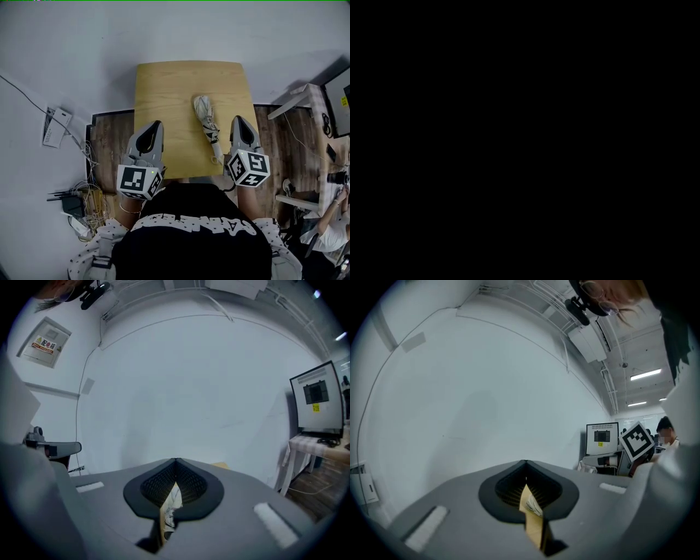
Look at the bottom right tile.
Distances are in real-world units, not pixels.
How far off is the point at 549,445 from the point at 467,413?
676mm

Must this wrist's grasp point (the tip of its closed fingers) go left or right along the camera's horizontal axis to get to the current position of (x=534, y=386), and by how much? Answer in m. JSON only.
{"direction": "right", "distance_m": 0.080}

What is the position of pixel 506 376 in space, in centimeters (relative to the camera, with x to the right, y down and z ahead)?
(-14.1, -32.8, 57.5)

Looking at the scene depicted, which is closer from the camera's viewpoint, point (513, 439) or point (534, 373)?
point (513, 439)

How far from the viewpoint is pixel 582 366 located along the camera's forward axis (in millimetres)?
1661

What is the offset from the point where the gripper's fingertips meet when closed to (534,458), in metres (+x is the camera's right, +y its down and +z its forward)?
(0.066, 0.257, 0.509)

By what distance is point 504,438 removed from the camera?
0.521m

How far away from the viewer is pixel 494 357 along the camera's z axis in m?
0.538

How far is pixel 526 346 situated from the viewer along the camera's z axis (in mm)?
732

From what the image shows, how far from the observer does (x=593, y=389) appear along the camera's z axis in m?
1.920

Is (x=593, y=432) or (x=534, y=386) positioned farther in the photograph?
(x=593, y=432)

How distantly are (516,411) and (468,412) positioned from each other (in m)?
0.312

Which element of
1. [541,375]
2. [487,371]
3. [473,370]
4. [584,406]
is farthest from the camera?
[584,406]

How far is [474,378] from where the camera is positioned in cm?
45.5

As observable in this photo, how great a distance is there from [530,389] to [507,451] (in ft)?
1.712

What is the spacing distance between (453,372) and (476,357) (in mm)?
203

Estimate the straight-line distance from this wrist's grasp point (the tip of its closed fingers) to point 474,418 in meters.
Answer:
0.454

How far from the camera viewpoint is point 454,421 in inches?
14.92

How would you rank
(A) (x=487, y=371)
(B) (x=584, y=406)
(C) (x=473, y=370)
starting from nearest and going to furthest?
1. (C) (x=473, y=370)
2. (A) (x=487, y=371)
3. (B) (x=584, y=406)

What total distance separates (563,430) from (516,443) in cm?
54.9

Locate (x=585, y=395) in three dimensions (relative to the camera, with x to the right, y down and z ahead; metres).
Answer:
(1.198, -0.476, 1.381)

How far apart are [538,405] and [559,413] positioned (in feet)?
1.010

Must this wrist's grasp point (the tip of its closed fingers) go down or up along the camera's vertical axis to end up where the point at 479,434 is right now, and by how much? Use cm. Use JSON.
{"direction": "down", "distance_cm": 3.4}

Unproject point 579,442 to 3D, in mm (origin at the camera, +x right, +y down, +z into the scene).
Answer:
(783, 330, 1034)

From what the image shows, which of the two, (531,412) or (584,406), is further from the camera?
(584,406)

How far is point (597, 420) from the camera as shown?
1687mm

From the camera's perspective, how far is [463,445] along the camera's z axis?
0.393 m
